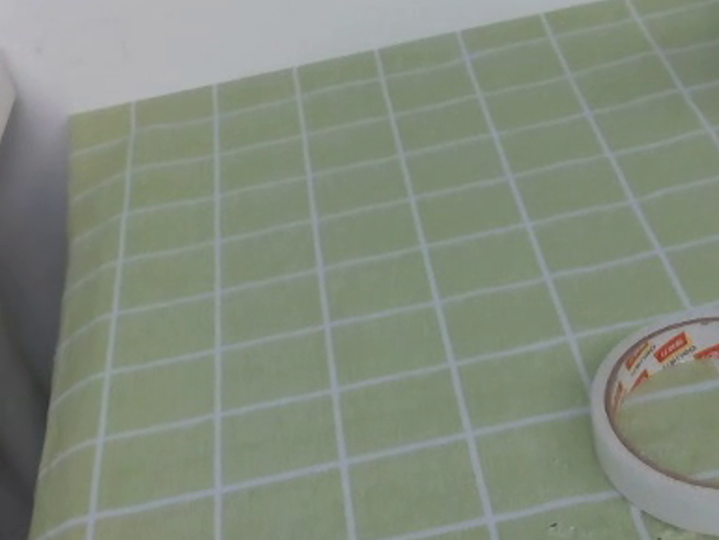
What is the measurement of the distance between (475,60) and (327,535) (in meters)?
0.357

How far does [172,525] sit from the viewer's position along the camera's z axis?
426 millimetres

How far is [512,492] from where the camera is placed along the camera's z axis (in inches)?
16.08

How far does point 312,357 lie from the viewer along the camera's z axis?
0.489 meters

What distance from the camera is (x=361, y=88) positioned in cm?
67.7

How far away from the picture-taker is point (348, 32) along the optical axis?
70.2 cm

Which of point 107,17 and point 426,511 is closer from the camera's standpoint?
point 426,511

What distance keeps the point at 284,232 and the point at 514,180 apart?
0.118 m

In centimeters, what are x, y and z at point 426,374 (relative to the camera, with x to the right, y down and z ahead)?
(2.8, 4.3, 46.7)

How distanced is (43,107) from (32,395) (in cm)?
19.3

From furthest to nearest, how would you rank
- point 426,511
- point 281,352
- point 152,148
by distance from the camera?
point 152,148
point 281,352
point 426,511

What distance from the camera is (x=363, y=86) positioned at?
679 mm

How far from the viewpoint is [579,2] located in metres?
0.705

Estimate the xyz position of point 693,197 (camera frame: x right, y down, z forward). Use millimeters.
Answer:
(157, -34, 533)

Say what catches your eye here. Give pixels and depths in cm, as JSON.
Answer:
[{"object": "green gridded desk", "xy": [352, 417], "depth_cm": 45.5}]

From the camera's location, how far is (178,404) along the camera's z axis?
0.481m

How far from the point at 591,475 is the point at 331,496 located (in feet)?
0.316

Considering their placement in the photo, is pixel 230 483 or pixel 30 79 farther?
pixel 30 79
